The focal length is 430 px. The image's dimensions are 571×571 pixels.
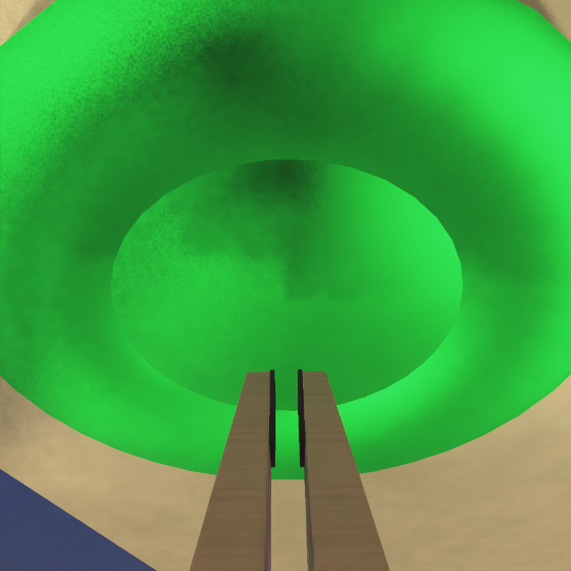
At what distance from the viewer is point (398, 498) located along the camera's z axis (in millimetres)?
247

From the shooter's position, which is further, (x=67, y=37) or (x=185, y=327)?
(x=185, y=327)

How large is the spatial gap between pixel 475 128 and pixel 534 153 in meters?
0.015

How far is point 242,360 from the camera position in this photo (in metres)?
0.155

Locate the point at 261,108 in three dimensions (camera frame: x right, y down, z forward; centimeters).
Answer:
(-0.5, -3.7, 8.9)

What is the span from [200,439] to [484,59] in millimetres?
163

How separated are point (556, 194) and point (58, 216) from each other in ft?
0.393

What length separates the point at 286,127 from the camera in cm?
9.4

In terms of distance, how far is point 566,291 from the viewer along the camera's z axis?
0.400ft

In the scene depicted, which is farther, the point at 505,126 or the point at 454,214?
the point at 454,214

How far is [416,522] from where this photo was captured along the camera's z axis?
273mm

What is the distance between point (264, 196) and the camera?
110 mm

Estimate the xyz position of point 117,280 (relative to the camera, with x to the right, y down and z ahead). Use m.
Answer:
(-0.050, -0.001, 0.129)

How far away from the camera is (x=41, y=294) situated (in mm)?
124

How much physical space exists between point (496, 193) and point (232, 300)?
7.9 centimetres

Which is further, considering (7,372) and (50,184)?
(7,372)

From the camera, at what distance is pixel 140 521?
10.60 inches
